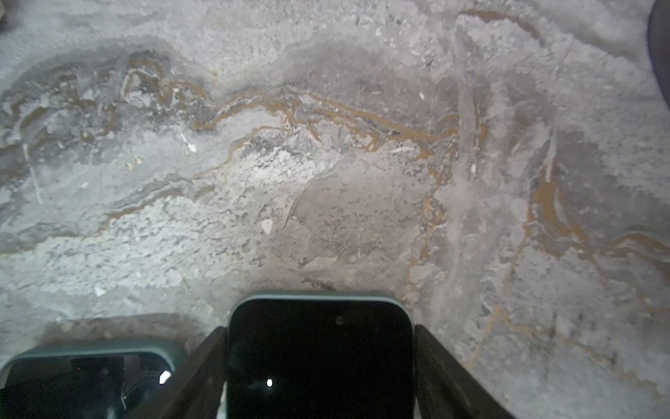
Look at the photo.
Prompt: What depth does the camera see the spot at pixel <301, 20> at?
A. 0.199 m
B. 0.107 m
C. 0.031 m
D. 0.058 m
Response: B

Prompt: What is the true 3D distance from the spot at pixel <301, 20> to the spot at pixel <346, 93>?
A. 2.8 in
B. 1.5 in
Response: B

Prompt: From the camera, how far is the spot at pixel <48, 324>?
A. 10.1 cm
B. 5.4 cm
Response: A

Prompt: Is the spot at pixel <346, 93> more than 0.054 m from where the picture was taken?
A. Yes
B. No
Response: A

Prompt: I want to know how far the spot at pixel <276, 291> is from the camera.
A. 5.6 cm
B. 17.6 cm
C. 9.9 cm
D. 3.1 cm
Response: C

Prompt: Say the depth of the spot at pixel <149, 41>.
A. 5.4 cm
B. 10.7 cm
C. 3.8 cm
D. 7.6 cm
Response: B

